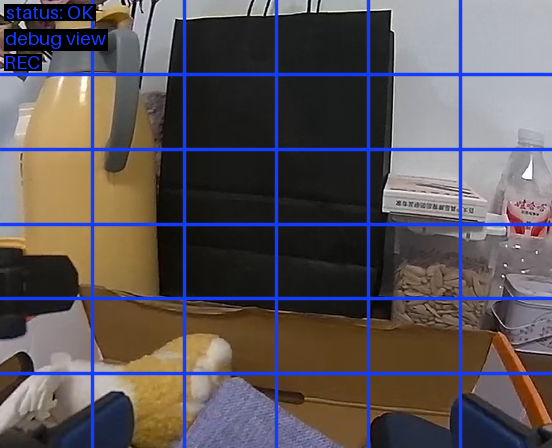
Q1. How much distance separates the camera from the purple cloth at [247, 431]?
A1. 257 mm

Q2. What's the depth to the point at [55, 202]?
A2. 416 mm

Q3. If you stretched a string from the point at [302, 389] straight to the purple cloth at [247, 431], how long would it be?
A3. 92 mm

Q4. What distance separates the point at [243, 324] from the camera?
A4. 342 mm

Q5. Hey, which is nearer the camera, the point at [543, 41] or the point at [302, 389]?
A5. the point at [302, 389]

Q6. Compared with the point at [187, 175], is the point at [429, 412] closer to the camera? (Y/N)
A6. Y

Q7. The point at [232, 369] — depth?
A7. 351 mm

